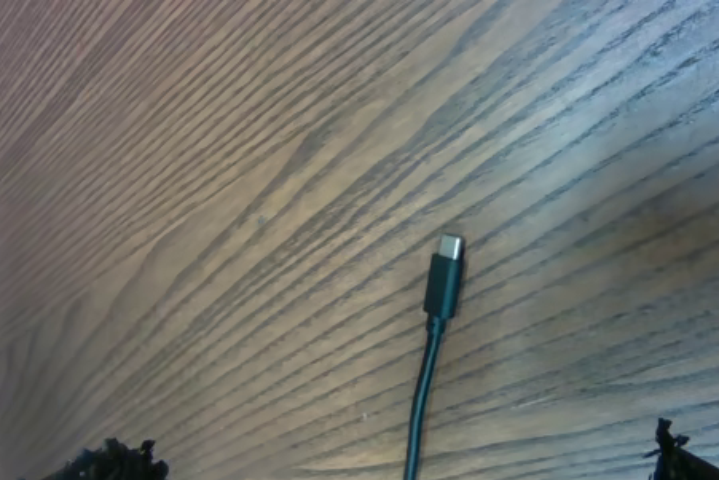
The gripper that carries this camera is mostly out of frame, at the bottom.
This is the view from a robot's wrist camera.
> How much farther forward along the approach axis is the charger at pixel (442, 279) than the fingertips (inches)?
3.4 in
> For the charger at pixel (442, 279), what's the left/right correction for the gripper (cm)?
Right: 1.2 cm
